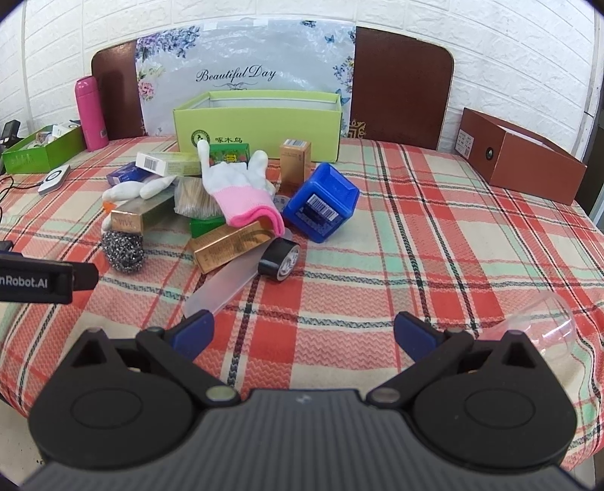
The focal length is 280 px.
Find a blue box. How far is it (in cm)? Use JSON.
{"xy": [324, 203], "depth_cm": 26.3}
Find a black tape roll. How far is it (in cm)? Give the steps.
Position in the image: (279, 258)
Edges: (270, 277), (289, 240)
Size in the image = sqrt((289 - 270)**2 + (277 - 240)**2) = 42 px
Real size ~ 3.7 cm
Depth = focal length * real size / size in the image = 280 * 3.7 / 42 = 24.7 cm
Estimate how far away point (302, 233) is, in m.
0.30
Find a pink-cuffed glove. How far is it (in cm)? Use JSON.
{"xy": [240, 188], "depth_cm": 26.7}
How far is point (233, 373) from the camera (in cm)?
17.9
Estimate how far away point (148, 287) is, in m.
0.23
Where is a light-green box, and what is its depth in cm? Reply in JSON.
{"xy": [259, 118], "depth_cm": 39.4}
